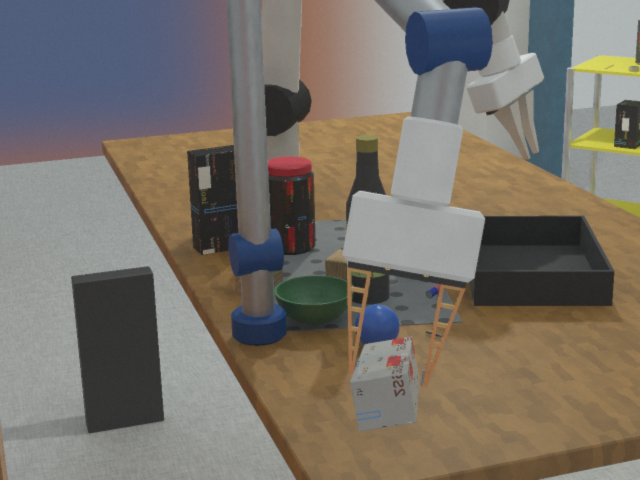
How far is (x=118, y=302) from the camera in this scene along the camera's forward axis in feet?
9.983

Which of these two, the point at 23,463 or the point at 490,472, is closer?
the point at 490,472

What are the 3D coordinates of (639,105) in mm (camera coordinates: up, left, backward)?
(387, -919, -3221)

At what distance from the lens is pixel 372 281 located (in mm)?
1550

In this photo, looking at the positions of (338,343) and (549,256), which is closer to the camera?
(338,343)

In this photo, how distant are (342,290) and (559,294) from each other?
0.978ft

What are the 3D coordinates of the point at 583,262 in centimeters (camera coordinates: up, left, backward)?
(-3.4, -39.9, -169.6)

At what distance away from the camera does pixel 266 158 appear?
138.6 cm

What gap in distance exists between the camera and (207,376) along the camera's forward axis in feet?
11.373

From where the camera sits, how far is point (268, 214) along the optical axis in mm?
1406

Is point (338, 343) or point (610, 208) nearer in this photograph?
point (338, 343)

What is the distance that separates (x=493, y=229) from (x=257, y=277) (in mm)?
501

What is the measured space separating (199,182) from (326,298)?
317mm

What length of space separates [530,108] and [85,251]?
3.048 m

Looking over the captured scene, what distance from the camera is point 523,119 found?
1876mm

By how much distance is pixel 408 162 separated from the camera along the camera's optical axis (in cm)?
96.3

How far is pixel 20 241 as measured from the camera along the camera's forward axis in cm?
474.4
